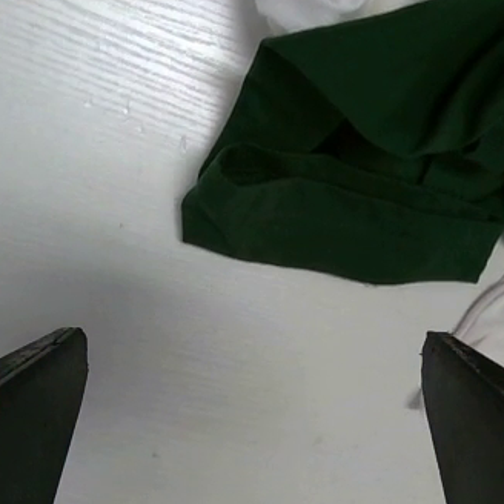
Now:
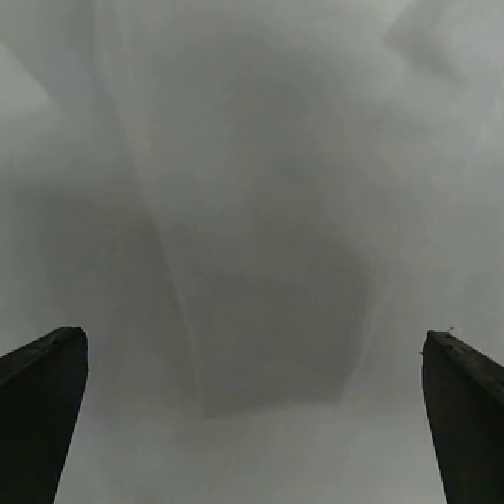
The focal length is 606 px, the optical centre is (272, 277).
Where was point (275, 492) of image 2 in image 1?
[203, 283]
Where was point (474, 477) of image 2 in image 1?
on the gripper
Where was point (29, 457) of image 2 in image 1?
on the gripper
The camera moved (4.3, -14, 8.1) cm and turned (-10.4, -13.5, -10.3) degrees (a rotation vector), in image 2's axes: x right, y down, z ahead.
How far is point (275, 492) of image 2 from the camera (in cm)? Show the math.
Match in image 1: (203, 283)
Lens distortion: small
Without the rotation = (203, 283) rotated by (10.4, 13.5, 10.3) degrees = (356, 172)
Disparity in y = 172 - 492 = -320 px
Pixels from centre = 172 - 277 = -105 px
Depth = (focal length × move down - pixels from centre × move ahead) / disparity = (606 × (-14) - (-105) × 8.1) / (-320) = (-8484 - (-850.5)) / (-320) = -7633.5 / (-320) = 23.9 cm
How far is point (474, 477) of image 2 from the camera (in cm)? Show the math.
Match in image 1: it moves with the camera, so can't triangulate
Depth ≈ 11.0 cm
